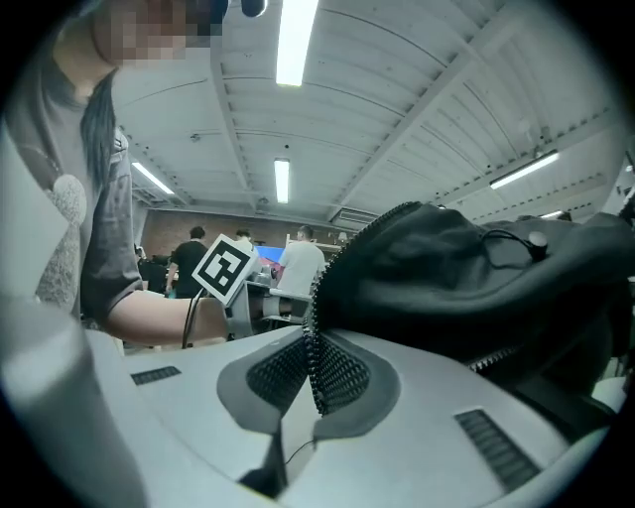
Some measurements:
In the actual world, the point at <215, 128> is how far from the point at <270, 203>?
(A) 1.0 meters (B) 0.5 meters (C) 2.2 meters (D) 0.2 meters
C
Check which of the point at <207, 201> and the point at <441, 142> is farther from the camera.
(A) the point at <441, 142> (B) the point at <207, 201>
B
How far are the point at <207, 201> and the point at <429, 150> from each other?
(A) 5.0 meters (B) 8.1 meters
A
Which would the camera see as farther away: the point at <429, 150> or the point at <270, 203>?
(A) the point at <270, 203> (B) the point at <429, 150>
A
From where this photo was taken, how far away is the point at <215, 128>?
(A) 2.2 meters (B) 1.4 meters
B
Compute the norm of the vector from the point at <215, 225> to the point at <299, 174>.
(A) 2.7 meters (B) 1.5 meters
A
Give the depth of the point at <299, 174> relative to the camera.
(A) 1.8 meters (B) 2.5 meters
B
